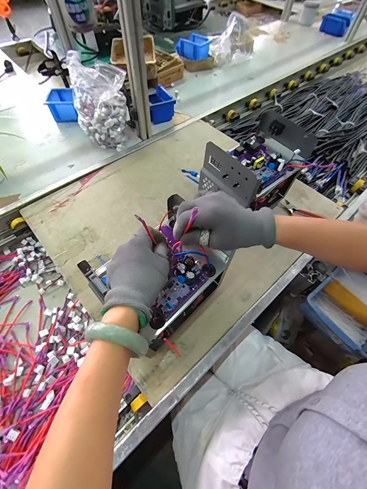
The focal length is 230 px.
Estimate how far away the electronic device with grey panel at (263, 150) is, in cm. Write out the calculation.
Edges: (302, 128), (252, 206)
True span: about 22.6 cm
Apparent span = sqrt((302 - 252)^2 + (206 - 128)^2) = 93 px
Distance from the camera = focal length * true span / apparent span = 230 * 22.6 / 93 = 55.9 cm
